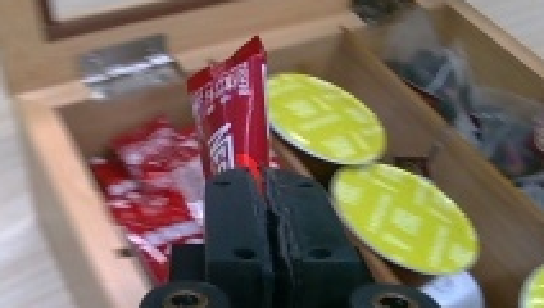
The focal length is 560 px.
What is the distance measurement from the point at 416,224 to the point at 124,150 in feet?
0.370

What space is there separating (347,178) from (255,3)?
8.9 cm

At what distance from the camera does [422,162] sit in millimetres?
242

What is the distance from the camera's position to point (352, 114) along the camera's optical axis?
23.0cm

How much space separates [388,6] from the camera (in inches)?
11.09

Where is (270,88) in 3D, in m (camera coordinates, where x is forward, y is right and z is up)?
(0.224, -0.001, 0.026)

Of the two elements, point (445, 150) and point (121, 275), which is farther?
point (445, 150)

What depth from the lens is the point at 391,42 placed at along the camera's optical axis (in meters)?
0.265

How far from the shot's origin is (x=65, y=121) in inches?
7.99

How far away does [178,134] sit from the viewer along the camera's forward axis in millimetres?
220

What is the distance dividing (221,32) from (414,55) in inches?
3.48

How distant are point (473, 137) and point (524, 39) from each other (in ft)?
0.697

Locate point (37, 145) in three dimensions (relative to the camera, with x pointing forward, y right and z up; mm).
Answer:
(184, -81, 3)

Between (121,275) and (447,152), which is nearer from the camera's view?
(121,275)

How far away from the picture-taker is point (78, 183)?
0.576 feet

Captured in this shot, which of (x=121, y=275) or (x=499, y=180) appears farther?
(x=499, y=180)

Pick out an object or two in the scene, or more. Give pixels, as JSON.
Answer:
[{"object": "red sachet", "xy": [229, 116]}]

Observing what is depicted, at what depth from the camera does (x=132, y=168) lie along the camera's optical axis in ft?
0.691
